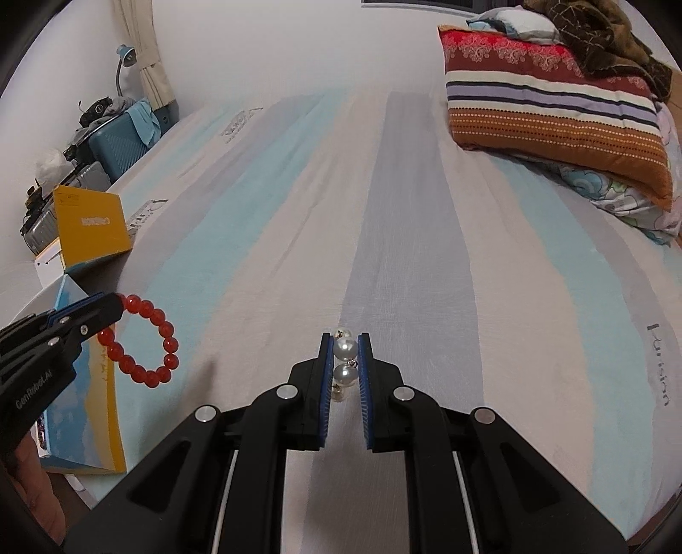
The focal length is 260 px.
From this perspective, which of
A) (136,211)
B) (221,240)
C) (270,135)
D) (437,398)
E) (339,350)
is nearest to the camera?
(339,350)

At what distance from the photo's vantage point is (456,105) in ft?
1.737

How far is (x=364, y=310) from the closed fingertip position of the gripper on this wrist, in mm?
152

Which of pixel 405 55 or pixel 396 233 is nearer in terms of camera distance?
pixel 396 233

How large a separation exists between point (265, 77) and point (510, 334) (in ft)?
4.003

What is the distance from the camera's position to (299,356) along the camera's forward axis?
24.9 cm

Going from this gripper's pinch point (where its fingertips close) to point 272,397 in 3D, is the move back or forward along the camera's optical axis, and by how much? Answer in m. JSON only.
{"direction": "back", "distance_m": 0.058}

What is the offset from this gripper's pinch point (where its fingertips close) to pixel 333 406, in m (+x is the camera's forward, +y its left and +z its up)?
(0.086, 0.015, -0.079)

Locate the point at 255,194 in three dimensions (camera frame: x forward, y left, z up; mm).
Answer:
(468, 181, 162)

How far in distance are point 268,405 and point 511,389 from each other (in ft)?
0.796

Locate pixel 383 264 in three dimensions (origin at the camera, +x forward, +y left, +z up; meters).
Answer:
(0.325, -0.043, 0.017)

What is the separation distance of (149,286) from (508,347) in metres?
0.493

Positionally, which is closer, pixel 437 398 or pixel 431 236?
pixel 437 398

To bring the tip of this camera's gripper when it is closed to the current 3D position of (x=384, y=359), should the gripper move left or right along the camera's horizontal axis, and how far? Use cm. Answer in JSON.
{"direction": "right", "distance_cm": 3.3}

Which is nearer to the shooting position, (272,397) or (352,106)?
(272,397)

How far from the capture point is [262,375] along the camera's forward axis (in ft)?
0.778

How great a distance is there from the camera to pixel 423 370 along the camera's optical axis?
23.3 centimetres

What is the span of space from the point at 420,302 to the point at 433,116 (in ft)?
2.288

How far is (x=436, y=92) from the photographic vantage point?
0.810m

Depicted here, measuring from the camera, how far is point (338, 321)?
273mm

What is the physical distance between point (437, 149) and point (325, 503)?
689mm

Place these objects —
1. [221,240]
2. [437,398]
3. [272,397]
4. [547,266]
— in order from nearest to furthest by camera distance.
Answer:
1. [272,397]
2. [437,398]
3. [547,266]
4. [221,240]

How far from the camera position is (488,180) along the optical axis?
47.2 cm

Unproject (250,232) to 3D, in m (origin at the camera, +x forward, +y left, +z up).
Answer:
(0.388, 0.155, 0.071)

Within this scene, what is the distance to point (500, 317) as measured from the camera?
26.1 centimetres

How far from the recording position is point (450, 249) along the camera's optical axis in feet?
1.105

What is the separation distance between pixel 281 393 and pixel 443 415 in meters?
0.049
